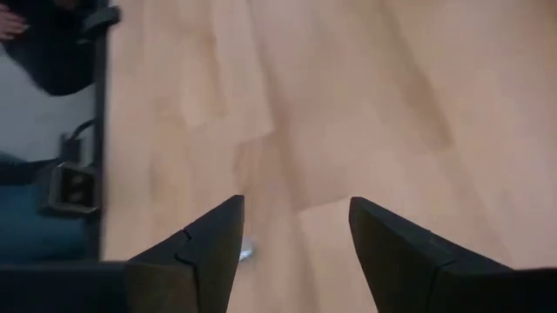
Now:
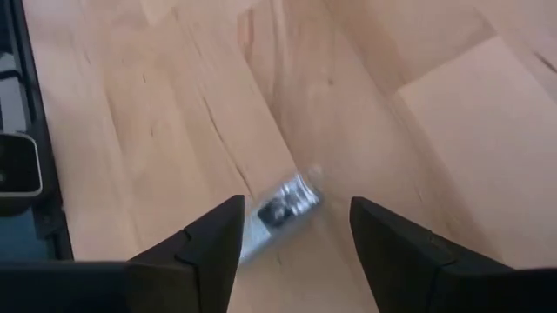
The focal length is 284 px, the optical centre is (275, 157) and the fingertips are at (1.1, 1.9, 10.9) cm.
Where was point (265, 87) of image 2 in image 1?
[239, 186]
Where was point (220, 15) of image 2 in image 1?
[227, 138]
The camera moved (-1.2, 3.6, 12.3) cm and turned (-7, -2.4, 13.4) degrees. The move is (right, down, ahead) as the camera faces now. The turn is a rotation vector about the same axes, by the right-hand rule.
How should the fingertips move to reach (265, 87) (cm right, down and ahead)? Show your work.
In image 1: (239, 186)
Lens distortion: small
Without the rotation = (239, 186) rotated by (7, 2.4, -13.4) degrees = (255, 158)
Shift in y = 158 − 87 = 71 px
Pixels from centre = 158 − 157 = 1 px
Depth = (focal length × move down − pixels from centre × move ahead) ÷ shift = (284 × 3.6 − 1 × 12.3) ÷ 71 = (1022.4 − 12.3) ÷ 71 = 1010.1 ÷ 71 = 14.2 cm
Right of the camera = (x − centre x) × depth ÷ focal length = (265 − 275) × 14.2 ÷ 284 = -0.5 cm
Down from the camera = (y − centre y) × depth ÷ focal length = (87 − 157) × 14.2 ÷ 284 = -3.5 cm
Offset = (right, down, depth) − fingertips = (-0.5, -3.5, 14.2) − (1.1, 1.9, 10.9) = (-1.6, -5.4, 3.3) cm
If I closed now, would that point be between the fingertips? no
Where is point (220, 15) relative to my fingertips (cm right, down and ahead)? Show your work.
In image 1: (227, 138)
Lens distortion: small
Without the rotation = (227, 138) rotated by (7, 2.4, -13.4) degrees = (231, 114)
Shift in y = 114 − 15 = 99 px
Pixels from centre = 114 − 157 = -43 px
Depth = (focal length × move down − pixels from centre × move ahead) ÷ shift = (284 × 3.6 − (-43) × 12.3) ÷ 99 = (1022.4 − (-528.9)) ÷ 99 = 1551.3 ÷ 99 = 15.7 cm
Right of the camera ≈ -3.1 cm
Down from the camera ≈ -8.0 cm
Offset = (right, down, depth) − fingertips = (-3.1, -8.0, 15.7) − (1.1, 1.9, 10.9) = (-4.2, -9.9, 4.8) cm
If I closed now, would that point be between the fingertips? no
